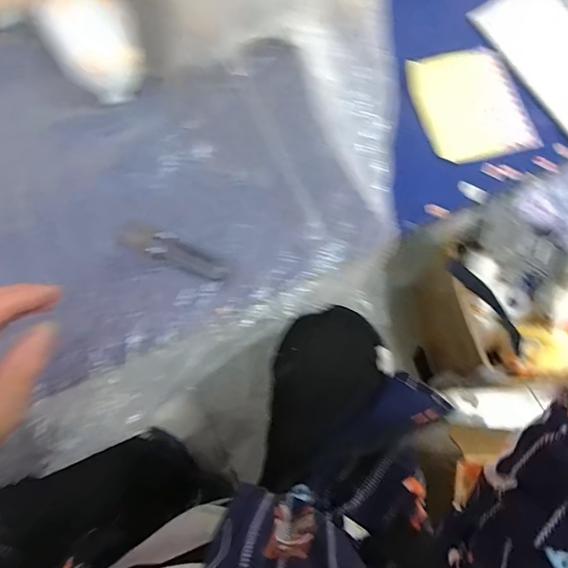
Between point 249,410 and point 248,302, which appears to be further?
point 249,410

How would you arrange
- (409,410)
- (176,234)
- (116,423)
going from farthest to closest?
(409,410) > (176,234) > (116,423)

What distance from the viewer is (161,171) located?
1.329 feet

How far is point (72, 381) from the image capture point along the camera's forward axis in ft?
1.152

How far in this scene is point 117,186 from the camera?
0.400m

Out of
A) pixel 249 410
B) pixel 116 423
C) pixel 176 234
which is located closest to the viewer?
pixel 116 423

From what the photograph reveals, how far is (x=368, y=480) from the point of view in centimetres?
42.4

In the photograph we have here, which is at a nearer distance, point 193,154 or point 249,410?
point 193,154

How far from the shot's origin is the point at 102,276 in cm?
37.3

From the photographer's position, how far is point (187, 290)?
14.51 inches

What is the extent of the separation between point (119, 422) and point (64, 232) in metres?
0.167

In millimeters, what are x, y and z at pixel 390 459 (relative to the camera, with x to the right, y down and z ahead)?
(112, 182, 435)

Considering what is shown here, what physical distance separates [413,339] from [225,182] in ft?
2.073

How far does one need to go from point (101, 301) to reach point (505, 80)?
17.44 inches

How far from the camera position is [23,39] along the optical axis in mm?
451

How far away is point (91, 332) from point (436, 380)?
652 mm

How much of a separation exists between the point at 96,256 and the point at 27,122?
0.158 m

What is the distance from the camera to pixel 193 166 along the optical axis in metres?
0.406

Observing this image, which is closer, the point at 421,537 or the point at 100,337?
the point at 100,337

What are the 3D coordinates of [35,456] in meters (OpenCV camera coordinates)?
(-0.177, 0.125, 0.334)

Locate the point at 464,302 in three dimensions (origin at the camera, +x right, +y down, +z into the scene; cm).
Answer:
(30.2, 3.0, 68.2)

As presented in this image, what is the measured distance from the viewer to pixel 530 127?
1.330ft

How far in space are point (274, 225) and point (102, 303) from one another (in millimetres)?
154
